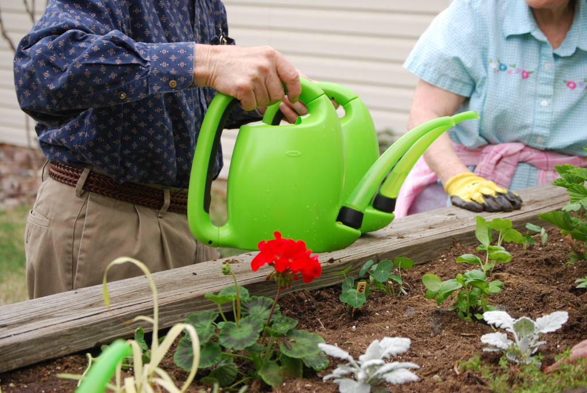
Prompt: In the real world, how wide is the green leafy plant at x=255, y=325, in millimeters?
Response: 202 millimeters

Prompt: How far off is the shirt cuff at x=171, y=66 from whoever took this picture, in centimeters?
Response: 119.2 centimeters

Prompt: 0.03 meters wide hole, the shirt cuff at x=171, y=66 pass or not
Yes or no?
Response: no

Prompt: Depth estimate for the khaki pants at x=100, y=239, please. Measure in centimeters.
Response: 146.6 centimeters

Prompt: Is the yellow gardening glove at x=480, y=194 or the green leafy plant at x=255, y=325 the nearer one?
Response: the green leafy plant

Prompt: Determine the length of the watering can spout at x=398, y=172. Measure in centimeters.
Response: 25.9 centimeters

